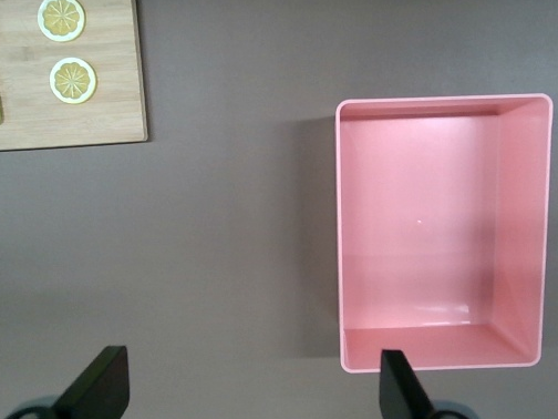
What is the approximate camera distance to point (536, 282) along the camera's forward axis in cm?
50.1

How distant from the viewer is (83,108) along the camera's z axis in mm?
563

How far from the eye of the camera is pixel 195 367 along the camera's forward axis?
62.6 centimetres

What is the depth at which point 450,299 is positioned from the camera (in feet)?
1.982

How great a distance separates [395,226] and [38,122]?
1.643ft

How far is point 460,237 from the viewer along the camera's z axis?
1.937 ft

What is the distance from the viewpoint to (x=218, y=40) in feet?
1.824

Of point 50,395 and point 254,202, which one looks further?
point 50,395

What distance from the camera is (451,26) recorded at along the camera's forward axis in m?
0.547

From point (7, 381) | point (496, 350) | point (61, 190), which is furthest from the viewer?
point (7, 381)

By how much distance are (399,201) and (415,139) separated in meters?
0.086

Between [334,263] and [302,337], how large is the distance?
11.8 cm

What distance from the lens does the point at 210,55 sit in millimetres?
559

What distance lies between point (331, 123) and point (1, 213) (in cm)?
47.1

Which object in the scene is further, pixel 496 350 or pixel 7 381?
pixel 7 381

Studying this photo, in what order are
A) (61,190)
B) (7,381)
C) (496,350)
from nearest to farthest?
(496,350)
(61,190)
(7,381)

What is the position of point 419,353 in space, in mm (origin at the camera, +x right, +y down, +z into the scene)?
(177, 181, 541)

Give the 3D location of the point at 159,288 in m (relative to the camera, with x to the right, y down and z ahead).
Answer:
(-0.168, 0.112, 0.609)

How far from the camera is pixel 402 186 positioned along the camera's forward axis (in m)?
0.581

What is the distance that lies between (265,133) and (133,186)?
7.64 inches

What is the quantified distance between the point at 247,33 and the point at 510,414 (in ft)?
2.165

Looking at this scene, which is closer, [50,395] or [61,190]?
[61,190]

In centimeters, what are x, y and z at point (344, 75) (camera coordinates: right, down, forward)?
(8.7, -17.6, 56.0)
